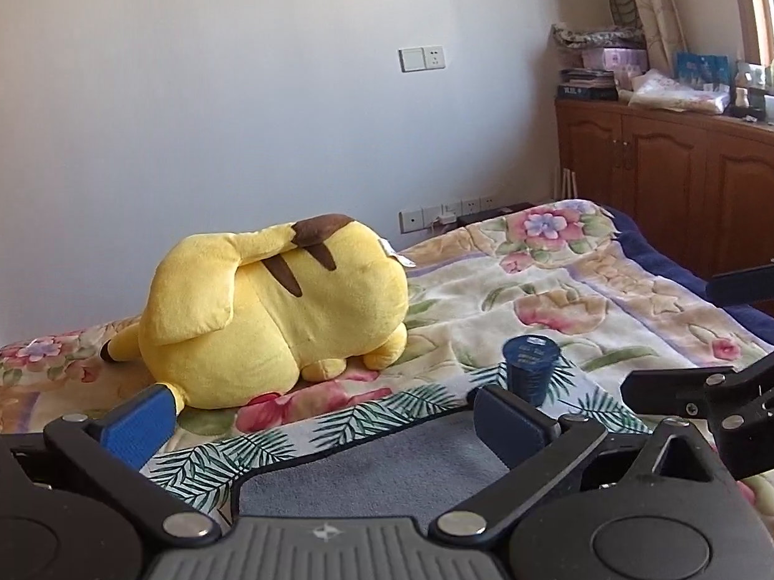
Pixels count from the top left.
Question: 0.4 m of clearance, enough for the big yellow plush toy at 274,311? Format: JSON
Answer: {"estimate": true}

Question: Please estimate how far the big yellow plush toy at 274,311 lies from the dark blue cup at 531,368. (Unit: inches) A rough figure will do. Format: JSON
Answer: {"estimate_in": 13}

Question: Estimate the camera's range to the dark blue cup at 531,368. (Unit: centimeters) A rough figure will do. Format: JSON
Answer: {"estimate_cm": 45}

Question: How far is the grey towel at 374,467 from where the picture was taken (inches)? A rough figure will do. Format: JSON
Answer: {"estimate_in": 17}

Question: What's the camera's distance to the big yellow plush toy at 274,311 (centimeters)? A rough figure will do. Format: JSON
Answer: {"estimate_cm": 60}

